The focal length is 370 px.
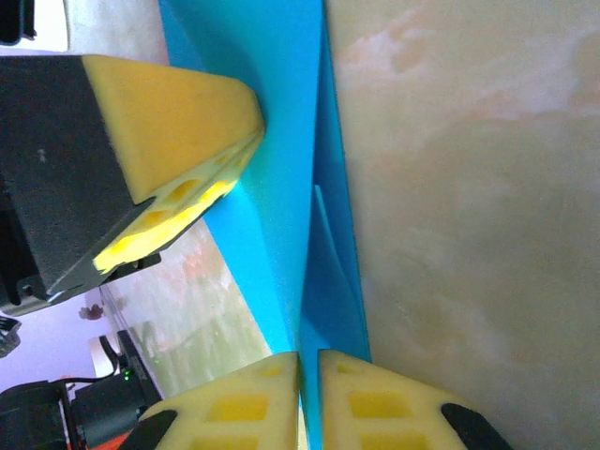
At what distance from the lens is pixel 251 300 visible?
5.22 inches

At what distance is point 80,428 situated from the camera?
35.4 cm

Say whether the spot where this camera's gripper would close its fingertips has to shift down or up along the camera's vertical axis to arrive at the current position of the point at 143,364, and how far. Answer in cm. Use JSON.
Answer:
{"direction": "down", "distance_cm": 11.8}

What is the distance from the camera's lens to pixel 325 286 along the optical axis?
0.09 m

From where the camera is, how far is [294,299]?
105 mm

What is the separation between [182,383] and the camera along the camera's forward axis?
0.855ft

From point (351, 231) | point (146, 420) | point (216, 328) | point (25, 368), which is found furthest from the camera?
point (25, 368)

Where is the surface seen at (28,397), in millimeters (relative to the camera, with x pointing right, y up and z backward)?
(-258, -163, -341)

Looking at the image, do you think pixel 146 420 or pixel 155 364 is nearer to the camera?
pixel 146 420

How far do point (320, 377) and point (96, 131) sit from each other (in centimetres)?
7.4

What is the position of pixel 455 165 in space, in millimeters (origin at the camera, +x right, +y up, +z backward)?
(25, 10, -60)

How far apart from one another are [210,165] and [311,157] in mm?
27

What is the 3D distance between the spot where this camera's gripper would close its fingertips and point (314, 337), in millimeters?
9

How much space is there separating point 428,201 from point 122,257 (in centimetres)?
8.7

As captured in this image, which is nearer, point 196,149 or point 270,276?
point 196,149

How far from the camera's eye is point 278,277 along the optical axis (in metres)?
0.11

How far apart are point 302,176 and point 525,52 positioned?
0.172 ft

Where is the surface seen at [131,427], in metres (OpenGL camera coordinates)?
(-0.181, -0.214, -0.382)

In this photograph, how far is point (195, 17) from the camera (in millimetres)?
123

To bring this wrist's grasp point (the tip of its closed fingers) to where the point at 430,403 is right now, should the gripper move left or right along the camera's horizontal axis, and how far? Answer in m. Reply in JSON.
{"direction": "right", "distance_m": 0.021}

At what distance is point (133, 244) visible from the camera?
104 millimetres

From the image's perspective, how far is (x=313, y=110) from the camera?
0.271 ft

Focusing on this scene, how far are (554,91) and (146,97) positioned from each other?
0.08 metres

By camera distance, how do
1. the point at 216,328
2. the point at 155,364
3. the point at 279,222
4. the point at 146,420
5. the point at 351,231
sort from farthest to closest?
the point at 155,364
the point at 216,328
the point at 279,222
the point at 351,231
the point at 146,420

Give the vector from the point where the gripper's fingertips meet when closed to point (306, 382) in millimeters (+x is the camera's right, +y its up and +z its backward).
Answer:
(-1, -6, -5)

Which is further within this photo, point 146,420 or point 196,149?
point 196,149

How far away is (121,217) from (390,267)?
0.06m
